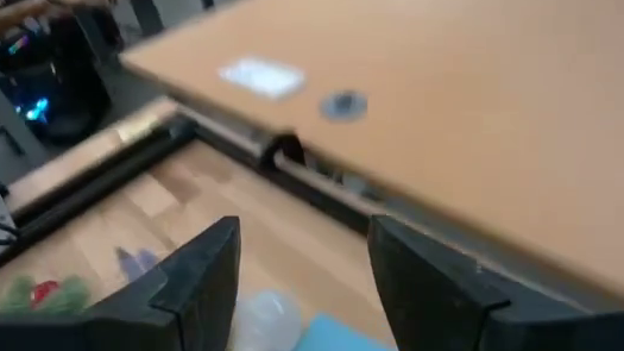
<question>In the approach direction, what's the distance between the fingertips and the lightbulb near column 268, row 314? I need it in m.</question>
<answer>0.204m</answer>
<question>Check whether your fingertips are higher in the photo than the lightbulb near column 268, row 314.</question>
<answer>yes</answer>
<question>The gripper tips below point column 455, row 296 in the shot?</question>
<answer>no</answer>
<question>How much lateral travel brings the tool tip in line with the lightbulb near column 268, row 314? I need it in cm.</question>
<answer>1.4cm left</answer>
